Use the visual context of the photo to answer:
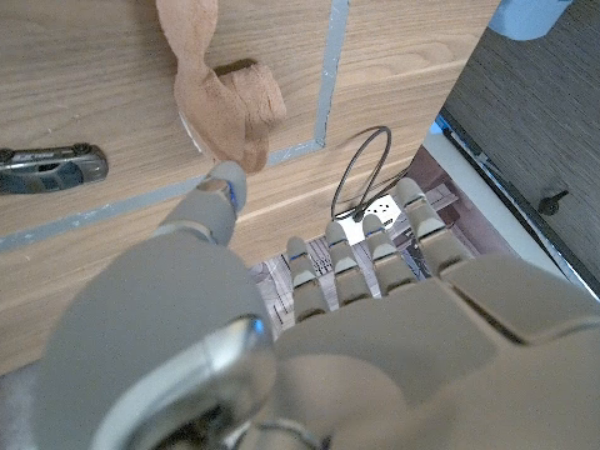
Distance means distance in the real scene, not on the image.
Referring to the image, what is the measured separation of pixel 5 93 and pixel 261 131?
16.2cm

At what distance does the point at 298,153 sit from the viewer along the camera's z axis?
36.1 cm

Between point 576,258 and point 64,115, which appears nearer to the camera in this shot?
point 64,115

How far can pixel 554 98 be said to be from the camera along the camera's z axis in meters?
1.19

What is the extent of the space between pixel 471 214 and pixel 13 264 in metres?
0.76

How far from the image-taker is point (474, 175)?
1.63m

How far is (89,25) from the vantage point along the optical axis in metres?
0.18

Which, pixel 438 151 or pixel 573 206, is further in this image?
pixel 438 151

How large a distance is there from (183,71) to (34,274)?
0.29m

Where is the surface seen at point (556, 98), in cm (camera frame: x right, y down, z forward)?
(116.0, -52.6, 118.0)

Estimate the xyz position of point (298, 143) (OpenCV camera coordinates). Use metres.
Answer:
(-0.001, -0.093, 0.348)

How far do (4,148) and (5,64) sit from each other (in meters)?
0.06

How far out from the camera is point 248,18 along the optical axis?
0.22 meters

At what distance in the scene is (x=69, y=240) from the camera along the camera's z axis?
31.1cm

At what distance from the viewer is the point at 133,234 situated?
345 millimetres

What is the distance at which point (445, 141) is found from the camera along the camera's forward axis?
174.1 centimetres

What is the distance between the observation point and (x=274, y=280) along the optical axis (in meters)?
0.55

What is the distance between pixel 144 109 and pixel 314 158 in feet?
0.68

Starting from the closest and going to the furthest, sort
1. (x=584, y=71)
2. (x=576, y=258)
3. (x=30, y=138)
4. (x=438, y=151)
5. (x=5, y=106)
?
(x=5, y=106) → (x=30, y=138) → (x=584, y=71) → (x=576, y=258) → (x=438, y=151)

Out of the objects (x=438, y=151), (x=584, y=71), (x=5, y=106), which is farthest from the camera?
(x=438, y=151)

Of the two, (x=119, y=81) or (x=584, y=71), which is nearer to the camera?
(x=119, y=81)

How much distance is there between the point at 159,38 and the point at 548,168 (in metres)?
1.73

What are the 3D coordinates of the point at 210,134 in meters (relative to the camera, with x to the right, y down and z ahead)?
(-0.068, -0.065, 0.224)
